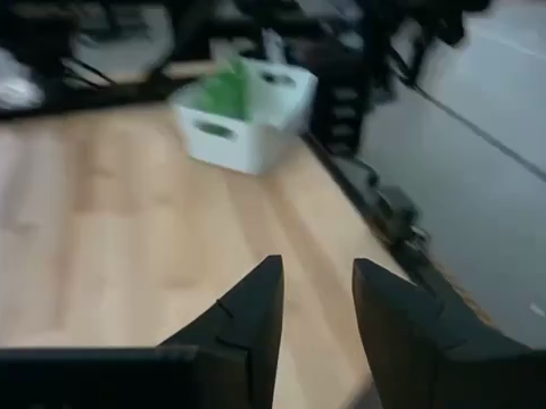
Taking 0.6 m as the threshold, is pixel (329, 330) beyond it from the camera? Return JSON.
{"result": false}
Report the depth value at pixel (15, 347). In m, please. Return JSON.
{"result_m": 0.306}
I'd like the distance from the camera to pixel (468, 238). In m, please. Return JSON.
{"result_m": 1.611}
